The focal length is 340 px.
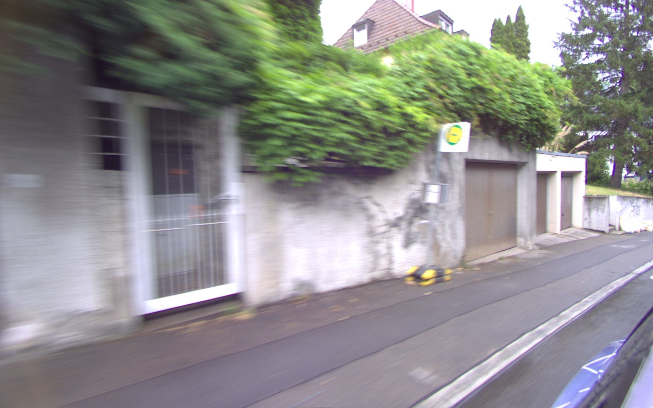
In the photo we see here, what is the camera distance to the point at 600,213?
45.9ft

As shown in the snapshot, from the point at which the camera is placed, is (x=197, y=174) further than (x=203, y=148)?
Yes

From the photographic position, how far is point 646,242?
1158 centimetres

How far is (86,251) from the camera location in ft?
9.70

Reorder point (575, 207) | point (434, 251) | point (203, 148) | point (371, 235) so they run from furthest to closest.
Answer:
1. point (575, 207)
2. point (434, 251)
3. point (371, 235)
4. point (203, 148)

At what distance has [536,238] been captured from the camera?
31.7 feet

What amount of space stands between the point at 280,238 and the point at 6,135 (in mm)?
2710

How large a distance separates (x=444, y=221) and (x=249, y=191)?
13.9 ft

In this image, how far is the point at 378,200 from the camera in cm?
546

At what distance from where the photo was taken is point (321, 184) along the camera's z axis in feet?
15.4

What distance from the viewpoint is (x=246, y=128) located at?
4095 mm

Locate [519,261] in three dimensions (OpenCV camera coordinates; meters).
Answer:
(4.58, 1.39, 7.86)

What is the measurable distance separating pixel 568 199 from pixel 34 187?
16.7 m

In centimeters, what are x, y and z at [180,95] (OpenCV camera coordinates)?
(-123, -87, 292)

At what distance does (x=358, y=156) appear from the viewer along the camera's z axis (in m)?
4.62

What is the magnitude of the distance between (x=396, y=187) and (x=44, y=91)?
471 centimetres

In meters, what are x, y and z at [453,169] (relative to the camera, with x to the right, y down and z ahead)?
(2.69, -0.61, 6.90)

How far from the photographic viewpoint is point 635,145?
23.6 m

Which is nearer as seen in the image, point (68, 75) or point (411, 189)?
point (68, 75)

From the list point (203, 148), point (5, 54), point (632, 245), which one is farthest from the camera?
point (632, 245)

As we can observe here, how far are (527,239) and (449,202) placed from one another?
4.38 metres

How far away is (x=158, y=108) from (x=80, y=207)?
115 centimetres
